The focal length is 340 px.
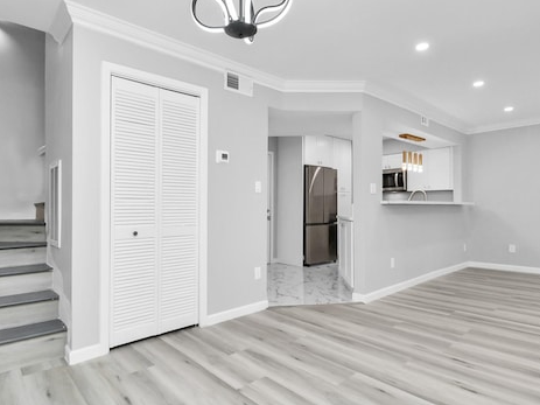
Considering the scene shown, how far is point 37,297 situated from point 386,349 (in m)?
2.78

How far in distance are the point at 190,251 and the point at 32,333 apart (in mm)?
1288

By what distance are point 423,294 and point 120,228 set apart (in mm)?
3698

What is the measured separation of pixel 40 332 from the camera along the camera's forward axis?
7.75 ft

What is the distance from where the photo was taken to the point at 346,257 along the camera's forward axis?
4765mm

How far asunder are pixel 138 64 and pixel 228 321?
2.40 m

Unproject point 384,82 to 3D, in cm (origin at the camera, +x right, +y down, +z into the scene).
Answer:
(130, -137, 394)

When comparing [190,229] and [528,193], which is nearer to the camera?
[190,229]

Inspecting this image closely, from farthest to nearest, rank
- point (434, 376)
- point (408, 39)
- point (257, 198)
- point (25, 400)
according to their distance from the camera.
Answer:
point (257, 198), point (408, 39), point (434, 376), point (25, 400)

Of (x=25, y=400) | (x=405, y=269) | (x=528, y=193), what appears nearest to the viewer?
(x=25, y=400)

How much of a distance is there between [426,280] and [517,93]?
2.76 meters

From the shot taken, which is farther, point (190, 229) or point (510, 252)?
point (510, 252)

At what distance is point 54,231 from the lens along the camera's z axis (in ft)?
9.08

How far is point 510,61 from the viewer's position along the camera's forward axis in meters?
3.46

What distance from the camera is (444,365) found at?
239 cm

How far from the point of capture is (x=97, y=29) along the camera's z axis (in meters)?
2.48

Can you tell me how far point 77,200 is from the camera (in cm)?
236

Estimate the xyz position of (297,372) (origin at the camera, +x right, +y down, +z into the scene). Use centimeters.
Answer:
(18, 114, 225)

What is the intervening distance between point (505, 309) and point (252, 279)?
2.76 m

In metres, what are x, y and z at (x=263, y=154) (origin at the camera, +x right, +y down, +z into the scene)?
(-0.08, -0.51, 3.63)

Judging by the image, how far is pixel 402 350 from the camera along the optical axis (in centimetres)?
263

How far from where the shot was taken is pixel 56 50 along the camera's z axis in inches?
116

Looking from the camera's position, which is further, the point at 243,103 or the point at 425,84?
the point at 425,84
